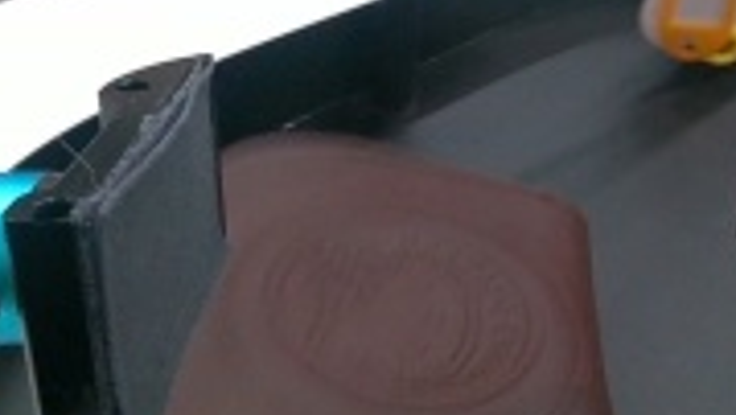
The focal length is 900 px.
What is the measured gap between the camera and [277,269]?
7.18 inches

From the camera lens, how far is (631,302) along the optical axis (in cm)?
20.9

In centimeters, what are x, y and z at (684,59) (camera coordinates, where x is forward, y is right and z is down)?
(25.6, 9.3, -4.4)

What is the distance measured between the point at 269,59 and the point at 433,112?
53 mm

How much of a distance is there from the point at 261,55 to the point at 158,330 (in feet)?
0.48

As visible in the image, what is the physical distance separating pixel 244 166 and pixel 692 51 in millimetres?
137

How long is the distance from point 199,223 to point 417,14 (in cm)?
15.1

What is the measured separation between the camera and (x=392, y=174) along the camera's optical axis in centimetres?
20.0

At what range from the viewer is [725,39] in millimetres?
249

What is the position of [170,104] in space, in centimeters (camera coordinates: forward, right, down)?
(9.2, -2.0, -1.1)

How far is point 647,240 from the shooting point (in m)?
0.22

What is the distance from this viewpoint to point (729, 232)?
0.23m

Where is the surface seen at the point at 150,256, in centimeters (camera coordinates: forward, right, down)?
(8.5, -2.0, 0.4)

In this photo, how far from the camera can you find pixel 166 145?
87mm

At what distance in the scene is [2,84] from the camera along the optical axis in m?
0.26

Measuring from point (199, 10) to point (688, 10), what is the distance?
0.16 meters

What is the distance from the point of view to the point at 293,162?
203 millimetres
